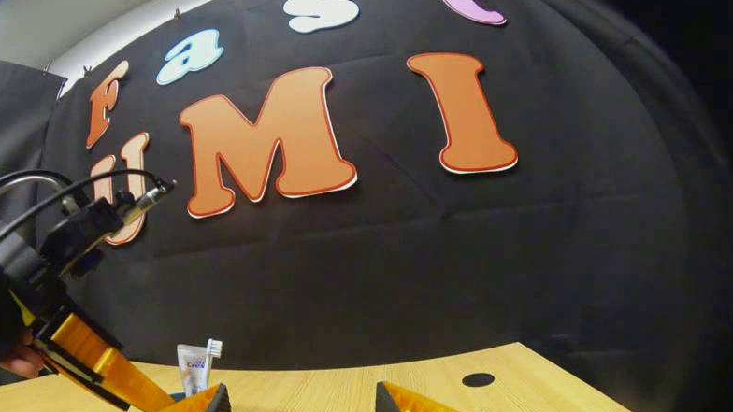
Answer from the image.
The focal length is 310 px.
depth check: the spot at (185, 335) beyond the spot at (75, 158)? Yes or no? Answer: No.
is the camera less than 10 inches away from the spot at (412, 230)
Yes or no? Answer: No.
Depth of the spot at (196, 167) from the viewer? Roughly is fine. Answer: 23 inches.
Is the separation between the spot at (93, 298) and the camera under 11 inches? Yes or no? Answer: No.
